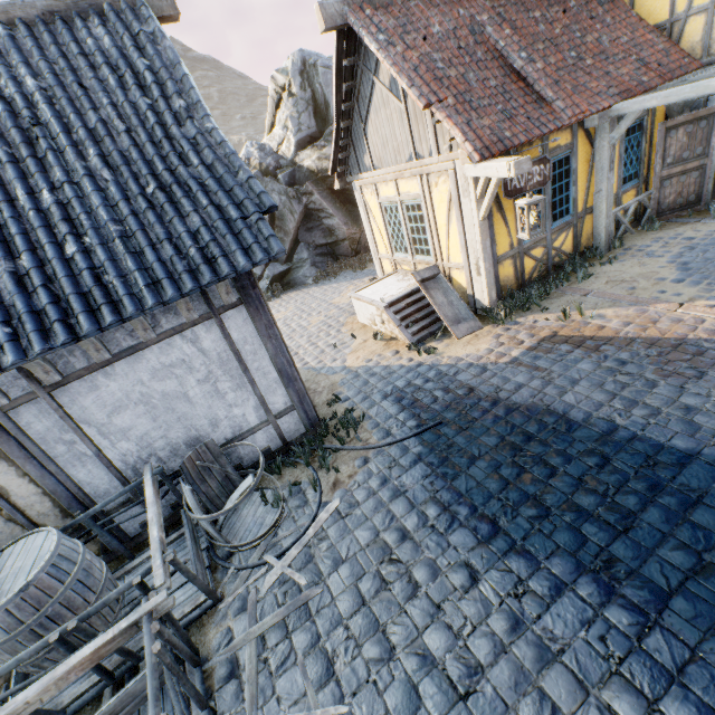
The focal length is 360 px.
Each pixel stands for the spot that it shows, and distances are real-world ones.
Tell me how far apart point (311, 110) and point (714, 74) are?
11089mm

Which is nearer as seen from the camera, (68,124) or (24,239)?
(24,239)

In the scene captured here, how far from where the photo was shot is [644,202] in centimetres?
853

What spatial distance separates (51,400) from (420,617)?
4422 mm

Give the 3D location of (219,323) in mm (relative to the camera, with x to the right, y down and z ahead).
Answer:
(-1761, -435, 4562)

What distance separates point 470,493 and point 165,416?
12.8 ft

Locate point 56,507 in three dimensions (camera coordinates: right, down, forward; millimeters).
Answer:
(-3655, 1824, 4340)

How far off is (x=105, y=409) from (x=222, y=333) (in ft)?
5.29

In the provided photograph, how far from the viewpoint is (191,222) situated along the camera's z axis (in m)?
3.71

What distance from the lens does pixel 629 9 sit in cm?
803

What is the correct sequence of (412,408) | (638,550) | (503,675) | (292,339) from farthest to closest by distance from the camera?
(292,339) > (412,408) > (638,550) > (503,675)

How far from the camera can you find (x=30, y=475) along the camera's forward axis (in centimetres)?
407

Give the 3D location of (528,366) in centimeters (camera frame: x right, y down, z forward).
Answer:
(272, 15, 566)

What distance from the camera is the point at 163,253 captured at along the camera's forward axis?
11.7 feet

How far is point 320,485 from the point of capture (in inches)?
189

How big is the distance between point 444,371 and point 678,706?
4.44m

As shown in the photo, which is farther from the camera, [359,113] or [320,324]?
[320,324]

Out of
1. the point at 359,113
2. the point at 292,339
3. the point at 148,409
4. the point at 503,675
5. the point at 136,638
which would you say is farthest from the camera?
the point at 292,339

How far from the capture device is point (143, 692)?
10.3 ft

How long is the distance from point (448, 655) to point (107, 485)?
432 cm

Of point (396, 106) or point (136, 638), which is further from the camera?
point (396, 106)

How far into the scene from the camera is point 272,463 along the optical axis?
543 centimetres

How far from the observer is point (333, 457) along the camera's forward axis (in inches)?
207
